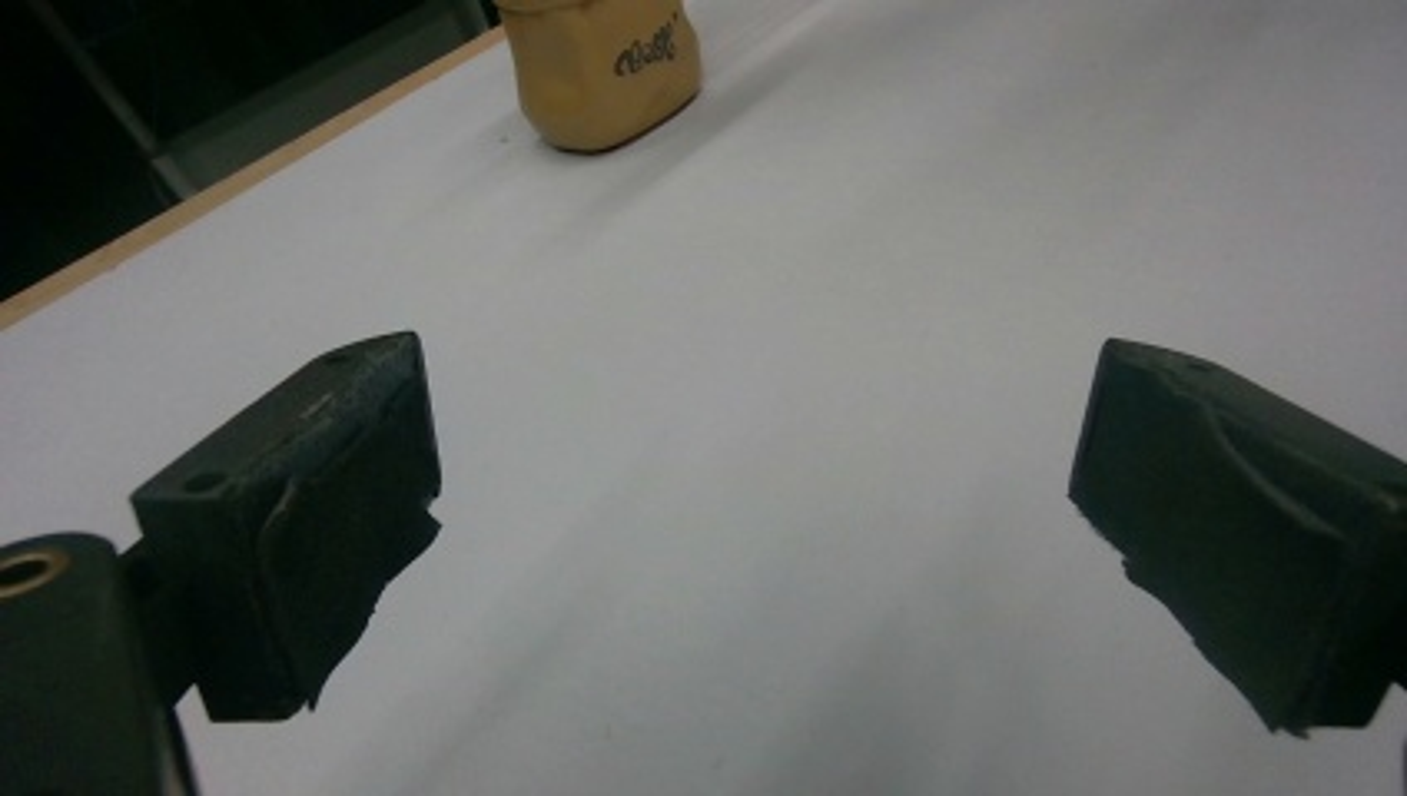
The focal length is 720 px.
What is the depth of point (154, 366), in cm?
27.5
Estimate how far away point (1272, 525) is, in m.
0.065
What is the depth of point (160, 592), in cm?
6.5
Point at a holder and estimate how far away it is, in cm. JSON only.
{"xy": [602, 74], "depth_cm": 29.2}
